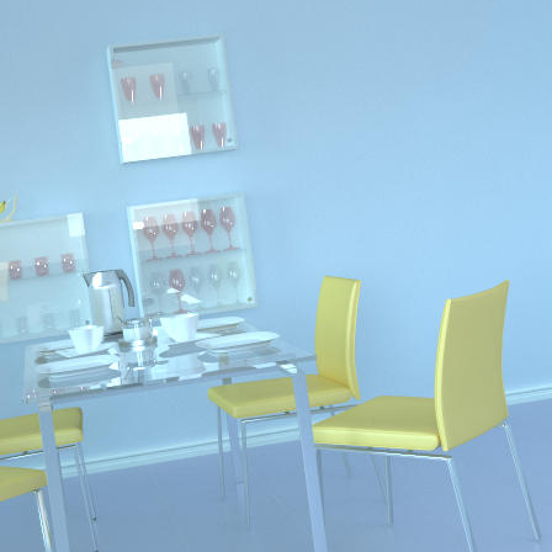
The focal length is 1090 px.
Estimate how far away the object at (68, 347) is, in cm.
348.4
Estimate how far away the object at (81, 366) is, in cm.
297.8
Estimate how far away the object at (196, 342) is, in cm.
325.7
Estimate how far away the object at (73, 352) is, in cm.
327.4
